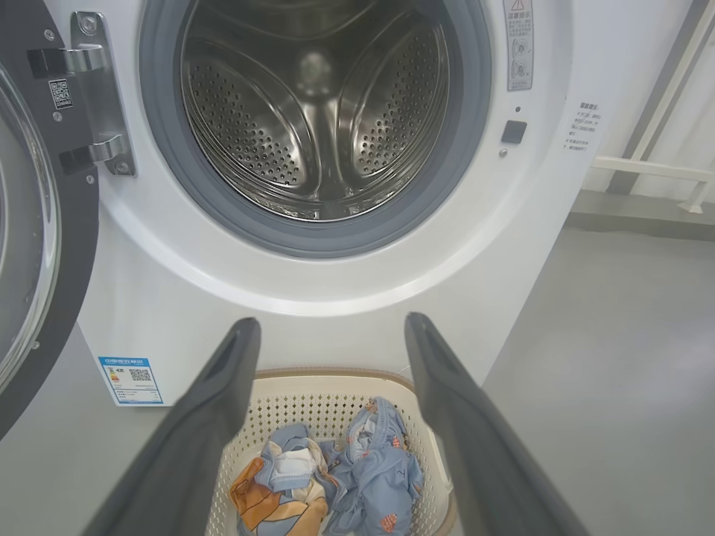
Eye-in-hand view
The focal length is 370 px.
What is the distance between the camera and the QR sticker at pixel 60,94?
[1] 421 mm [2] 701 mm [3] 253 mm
[3] 253 mm
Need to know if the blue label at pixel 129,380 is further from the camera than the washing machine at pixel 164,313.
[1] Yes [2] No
[1] Yes
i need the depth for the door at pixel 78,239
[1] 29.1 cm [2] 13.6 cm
[1] 29.1 cm
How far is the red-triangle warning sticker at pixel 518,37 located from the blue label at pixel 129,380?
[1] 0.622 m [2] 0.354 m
[1] 0.622 m
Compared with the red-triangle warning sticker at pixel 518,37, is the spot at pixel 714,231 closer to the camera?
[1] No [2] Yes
[1] No
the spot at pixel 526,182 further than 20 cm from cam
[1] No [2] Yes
[2] Yes
